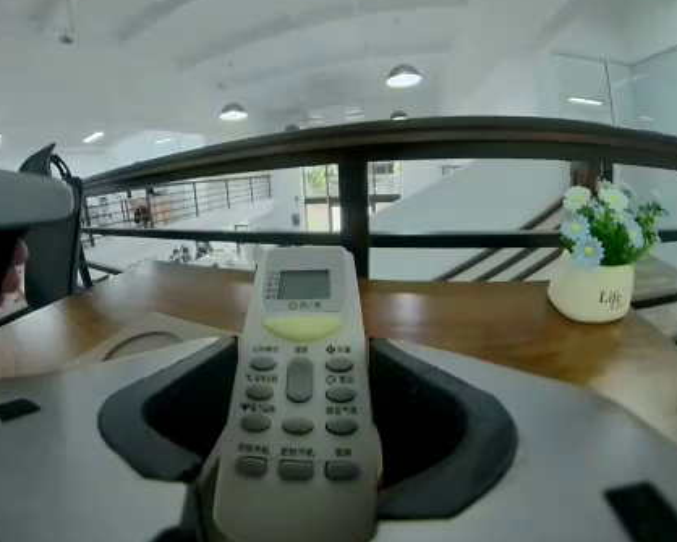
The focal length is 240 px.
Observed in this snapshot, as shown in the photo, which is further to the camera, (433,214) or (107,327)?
(433,214)

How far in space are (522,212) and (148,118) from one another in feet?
20.187

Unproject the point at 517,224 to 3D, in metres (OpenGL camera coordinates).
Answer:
(1.424, 0.310, -1.743)

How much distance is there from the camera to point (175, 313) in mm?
353

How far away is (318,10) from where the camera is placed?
250.1 cm

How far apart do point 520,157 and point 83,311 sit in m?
0.876

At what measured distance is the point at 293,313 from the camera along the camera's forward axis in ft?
0.349

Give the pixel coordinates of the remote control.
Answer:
(297, 376)

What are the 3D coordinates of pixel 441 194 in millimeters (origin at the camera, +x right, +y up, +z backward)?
(793, 550, -1762)

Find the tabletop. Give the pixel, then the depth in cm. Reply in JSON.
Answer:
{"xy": [478, 313], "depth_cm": 33.6}

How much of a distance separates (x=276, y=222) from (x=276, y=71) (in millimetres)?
4788

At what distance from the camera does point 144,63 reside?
2.678 metres

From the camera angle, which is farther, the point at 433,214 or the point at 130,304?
the point at 433,214

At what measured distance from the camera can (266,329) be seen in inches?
4.03

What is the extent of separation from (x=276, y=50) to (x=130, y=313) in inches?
211.43

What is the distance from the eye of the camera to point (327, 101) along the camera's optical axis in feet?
16.854

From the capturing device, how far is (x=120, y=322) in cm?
31.1

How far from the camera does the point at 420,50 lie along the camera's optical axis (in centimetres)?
374.7

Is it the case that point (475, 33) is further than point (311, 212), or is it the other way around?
point (311, 212)
